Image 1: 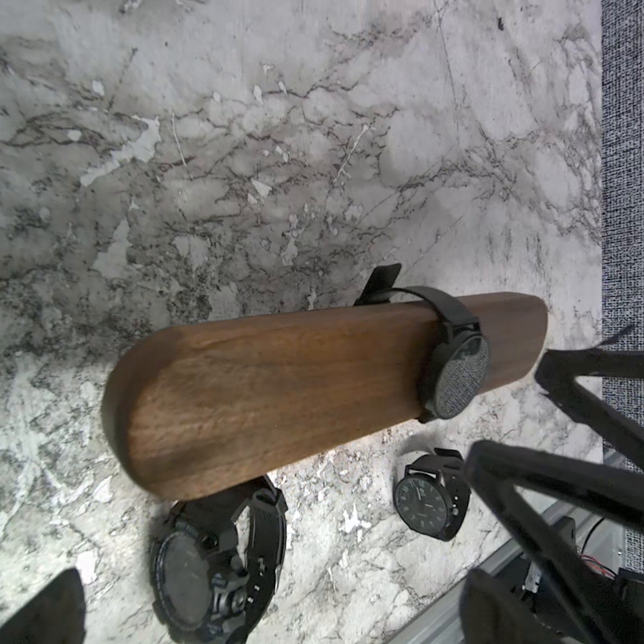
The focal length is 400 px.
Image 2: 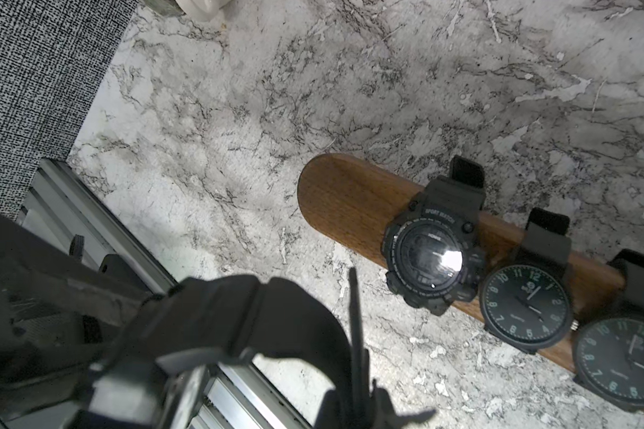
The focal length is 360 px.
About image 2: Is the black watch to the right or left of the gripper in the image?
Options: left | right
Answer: right
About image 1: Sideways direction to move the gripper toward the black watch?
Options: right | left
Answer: left
